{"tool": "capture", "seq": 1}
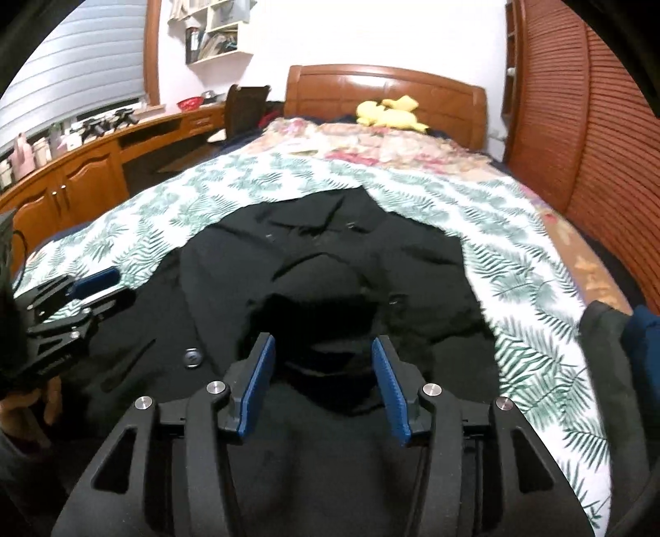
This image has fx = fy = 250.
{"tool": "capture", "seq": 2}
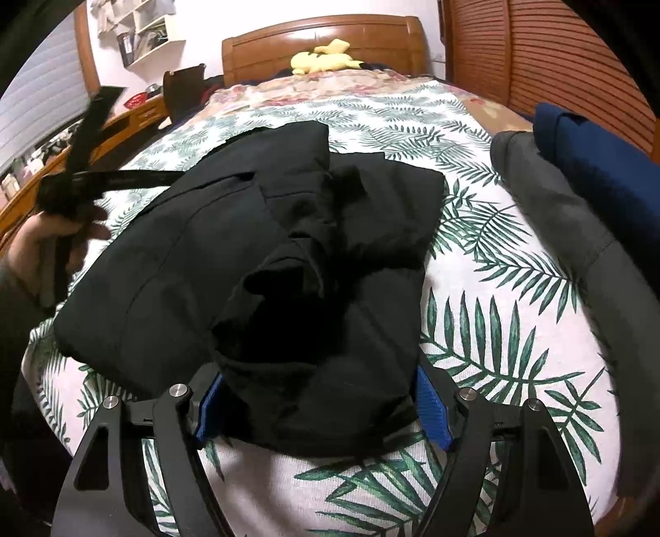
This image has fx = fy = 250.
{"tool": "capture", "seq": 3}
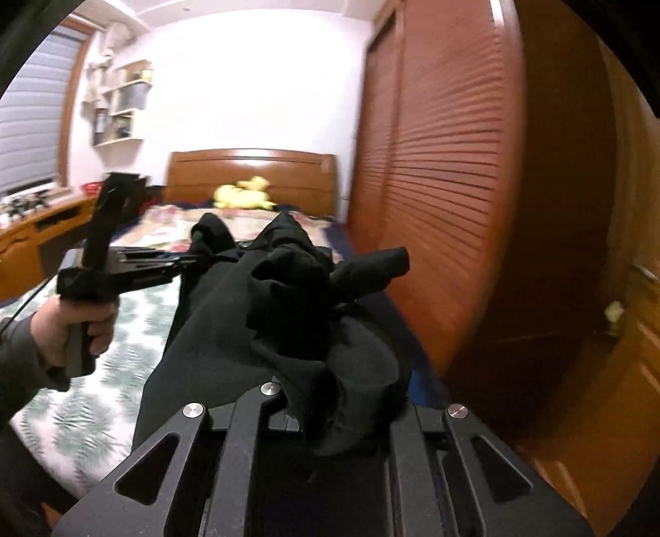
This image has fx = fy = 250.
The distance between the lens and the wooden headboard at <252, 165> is 73.2 inches.
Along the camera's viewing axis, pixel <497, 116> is 13.1 inches out.
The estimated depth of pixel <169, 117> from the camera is 64.7 inches.
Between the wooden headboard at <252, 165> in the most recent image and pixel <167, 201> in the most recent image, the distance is 31.3 inches.
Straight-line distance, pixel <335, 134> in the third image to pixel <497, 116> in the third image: 71.4 inches.
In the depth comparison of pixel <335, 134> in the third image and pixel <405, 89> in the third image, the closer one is pixel <405, 89> in the third image.
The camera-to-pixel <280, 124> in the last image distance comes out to 71.9 inches.
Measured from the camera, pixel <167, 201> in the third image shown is 71.0 inches away.
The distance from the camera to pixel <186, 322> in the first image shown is 10.0 inches.
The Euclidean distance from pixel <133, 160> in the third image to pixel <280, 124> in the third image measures 57.7 inches.
